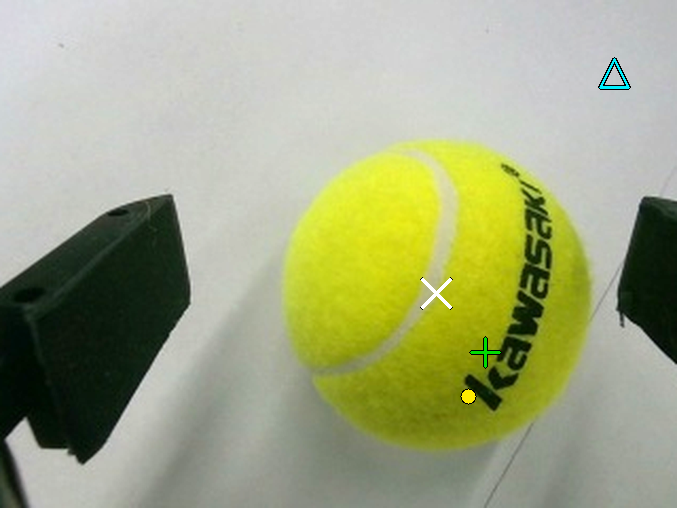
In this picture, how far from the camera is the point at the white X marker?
71 mm.
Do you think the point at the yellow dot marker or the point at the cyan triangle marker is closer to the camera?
The point at the yellow dot marker.
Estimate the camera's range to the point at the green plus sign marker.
72 mm.
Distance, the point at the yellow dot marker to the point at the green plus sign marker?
9 mm.
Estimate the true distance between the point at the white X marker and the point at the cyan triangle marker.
146 mm.
